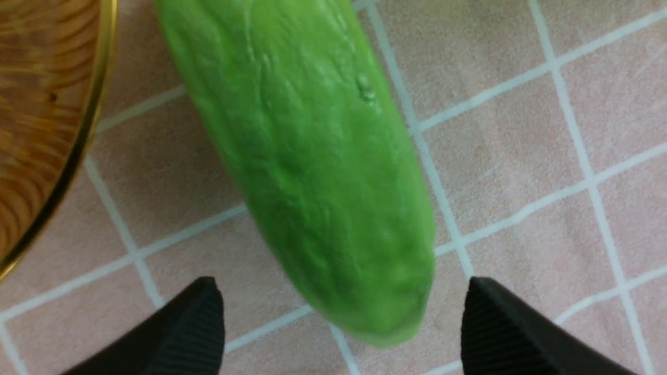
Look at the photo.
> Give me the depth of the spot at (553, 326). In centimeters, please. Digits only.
9.0
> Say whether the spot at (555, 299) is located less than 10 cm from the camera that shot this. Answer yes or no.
No.
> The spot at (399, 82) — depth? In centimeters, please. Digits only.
15.5
